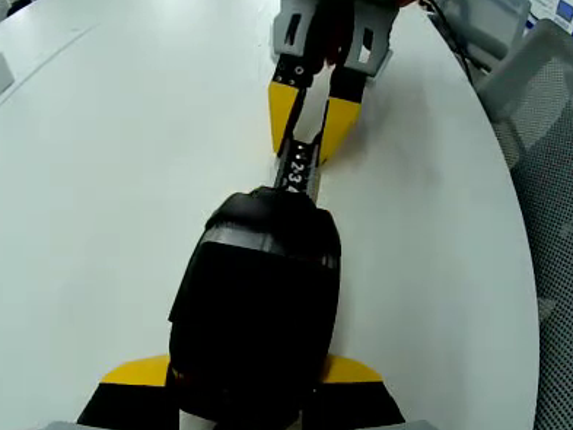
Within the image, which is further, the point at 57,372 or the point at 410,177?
the point at 410,177

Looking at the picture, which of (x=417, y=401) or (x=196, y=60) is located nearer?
(x=417, y=401)

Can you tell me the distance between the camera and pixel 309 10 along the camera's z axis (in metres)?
0.183

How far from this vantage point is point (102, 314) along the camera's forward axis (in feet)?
0.476

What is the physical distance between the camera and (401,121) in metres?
0.264

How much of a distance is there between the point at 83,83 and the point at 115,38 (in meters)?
0.126

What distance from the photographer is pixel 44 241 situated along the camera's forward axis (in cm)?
16.3

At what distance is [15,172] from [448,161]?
1.257 feet

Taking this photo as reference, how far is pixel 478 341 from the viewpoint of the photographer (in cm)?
15.8

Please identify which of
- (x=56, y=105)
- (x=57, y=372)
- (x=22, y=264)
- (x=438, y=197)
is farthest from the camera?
(x=56, y=105)

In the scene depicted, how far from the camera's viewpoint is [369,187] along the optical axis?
0.705 ft

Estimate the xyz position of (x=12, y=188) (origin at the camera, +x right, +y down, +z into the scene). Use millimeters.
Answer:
(-228, -22, 182)

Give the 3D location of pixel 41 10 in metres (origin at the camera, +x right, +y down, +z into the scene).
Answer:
(-0.661, -0.581, 0.508)

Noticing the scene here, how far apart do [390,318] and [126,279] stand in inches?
6.05

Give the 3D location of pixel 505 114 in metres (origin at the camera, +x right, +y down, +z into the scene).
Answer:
(0.280, -0.124, 0.302)

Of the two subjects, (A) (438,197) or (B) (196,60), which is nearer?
(A) (438,197)

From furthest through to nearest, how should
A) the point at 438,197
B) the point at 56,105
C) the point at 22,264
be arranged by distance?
the point at 56,105 > the point at 438,197 > the point at 22,264

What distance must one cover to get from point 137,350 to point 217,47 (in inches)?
12.78

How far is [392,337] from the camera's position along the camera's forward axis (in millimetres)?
157

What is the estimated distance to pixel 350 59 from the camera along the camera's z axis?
0.619 feet

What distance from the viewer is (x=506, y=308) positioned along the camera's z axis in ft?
0.562

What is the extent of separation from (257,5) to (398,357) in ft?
1.706

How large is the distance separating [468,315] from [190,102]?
27.5 cm
